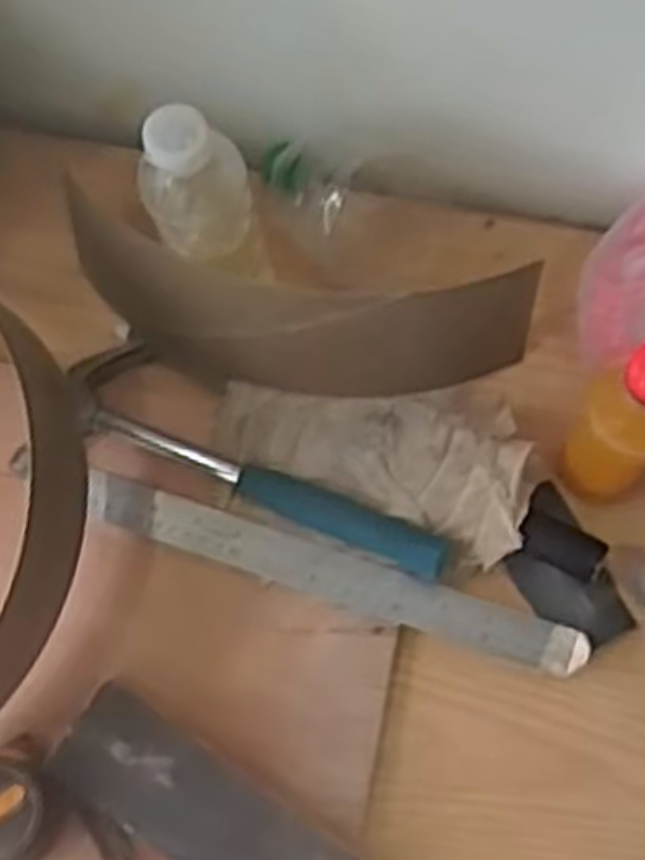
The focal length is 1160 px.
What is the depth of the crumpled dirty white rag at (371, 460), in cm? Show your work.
Edge pixels: (228, 383), (523, 516)
Physical span across the view ≈ 19.0 cm
Apparent span = √((523 - 228)² + (516 - 383)²) = 324 px
Distance = focal length · physical span / apparent span = 1160 · 19.0 / 324 = 68.0 cm
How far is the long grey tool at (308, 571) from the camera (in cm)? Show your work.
Edge pixels: (87, 486), (583, 666)
Physical span across the view ≈ 30.5 cm
Apparent span = √((583 - 87)² + (666 - 486)²) = 528 px
Distance = focal length · physical span / apparent span = 1160 · 30.5 / 528 = 67.0 cm
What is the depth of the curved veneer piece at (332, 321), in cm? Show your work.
Edge pixels: (78, 260), (526, 344)
Physical span across the view ≈ 26.6 cm
Apparent span = √((526 - 78)² + (344 - 260)²) = 456 px
Distance = focal length · physical span / apparent span = 1160 · 26.6 / 456 = 67.7 cm
